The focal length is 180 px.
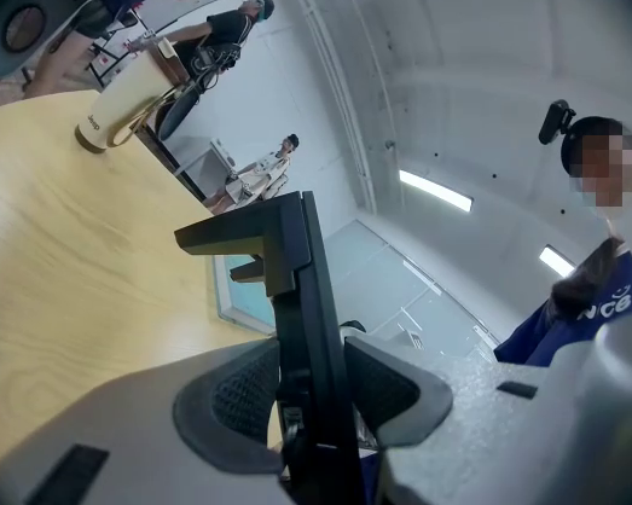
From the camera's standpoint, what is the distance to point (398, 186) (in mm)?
3318

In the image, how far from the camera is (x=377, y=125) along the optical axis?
2.890 m

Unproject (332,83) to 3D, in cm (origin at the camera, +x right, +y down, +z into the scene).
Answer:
(29.0, -263.0, 223.9)

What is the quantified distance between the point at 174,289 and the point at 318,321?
24.5 cm

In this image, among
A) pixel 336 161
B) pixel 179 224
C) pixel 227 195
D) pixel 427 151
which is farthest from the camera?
pixel 336 161

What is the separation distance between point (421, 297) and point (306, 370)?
3.160 m

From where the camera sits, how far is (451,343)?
7.023ft

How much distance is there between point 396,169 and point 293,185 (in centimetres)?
194.6

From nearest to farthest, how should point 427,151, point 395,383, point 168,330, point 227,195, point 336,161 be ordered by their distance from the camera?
point 395,383 → point 168,330 → point 227,195 → point 427,151 → point 336,161

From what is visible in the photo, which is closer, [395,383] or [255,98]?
[395,383]

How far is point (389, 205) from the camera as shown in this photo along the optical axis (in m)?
3.900

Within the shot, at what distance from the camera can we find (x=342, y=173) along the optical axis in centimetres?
362.4

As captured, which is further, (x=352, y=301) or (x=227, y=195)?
(x=352, y=301)

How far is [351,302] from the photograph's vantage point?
2987mm

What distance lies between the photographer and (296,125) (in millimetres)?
2689

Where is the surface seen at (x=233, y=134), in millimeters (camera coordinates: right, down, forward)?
(-1233, -1799, 2333)

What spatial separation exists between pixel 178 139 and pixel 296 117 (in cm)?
187.8

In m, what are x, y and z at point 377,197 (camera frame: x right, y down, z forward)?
(1.362, -1.210, 3.836)

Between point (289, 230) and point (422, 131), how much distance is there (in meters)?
3.727

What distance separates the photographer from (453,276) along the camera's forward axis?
2.709 m

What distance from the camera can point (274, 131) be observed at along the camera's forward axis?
2.593m

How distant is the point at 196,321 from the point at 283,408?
0.210 m
